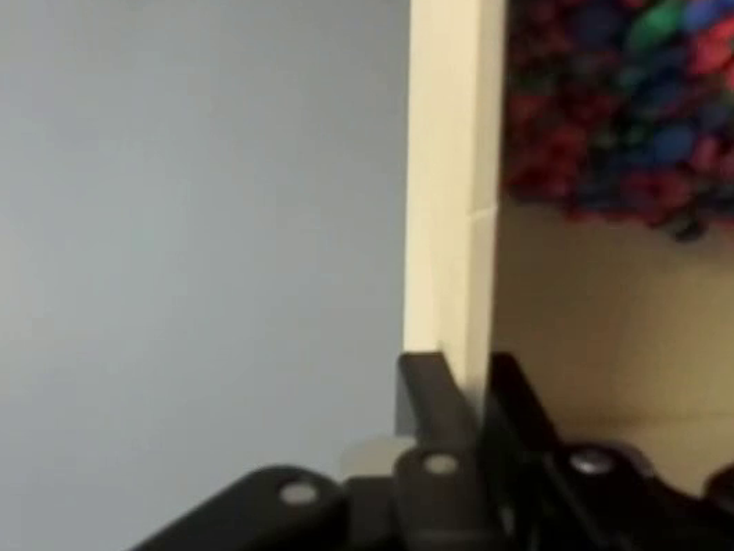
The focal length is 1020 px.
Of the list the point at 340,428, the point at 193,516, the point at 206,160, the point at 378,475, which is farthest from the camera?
the point at 206,160

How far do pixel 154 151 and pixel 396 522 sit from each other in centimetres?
66.0

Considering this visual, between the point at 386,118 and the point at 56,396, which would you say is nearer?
the point at 386,118

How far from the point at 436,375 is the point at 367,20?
506 millimetres

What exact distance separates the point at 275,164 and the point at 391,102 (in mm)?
98

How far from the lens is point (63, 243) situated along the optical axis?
80.1cm

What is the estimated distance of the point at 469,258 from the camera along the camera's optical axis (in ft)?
0.513

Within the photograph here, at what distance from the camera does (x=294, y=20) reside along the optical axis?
67.7 centimetres

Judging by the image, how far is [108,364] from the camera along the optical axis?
0.737 m

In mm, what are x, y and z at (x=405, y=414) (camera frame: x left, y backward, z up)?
(-6, -159, -22)

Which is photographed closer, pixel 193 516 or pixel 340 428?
pixel 193 516

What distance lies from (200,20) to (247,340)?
0.823 ft

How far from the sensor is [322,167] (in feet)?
2.084

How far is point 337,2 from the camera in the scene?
653 mm

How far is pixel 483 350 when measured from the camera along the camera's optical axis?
0.513 ft

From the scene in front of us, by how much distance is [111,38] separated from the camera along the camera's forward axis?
812mm

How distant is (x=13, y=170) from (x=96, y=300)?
188mm

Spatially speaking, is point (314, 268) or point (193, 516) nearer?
point (193, 516)

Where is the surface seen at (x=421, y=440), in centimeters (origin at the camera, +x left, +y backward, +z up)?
(-0.7, -13.8, -2.2)

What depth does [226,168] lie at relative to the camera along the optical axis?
0.693m

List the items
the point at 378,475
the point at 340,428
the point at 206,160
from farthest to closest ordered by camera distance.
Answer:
the point at 206,160 > the point at 340,428 > the point at 378,475

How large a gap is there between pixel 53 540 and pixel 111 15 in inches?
16.43

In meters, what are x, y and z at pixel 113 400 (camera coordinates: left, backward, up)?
(0.185, -0.727, -0.091)
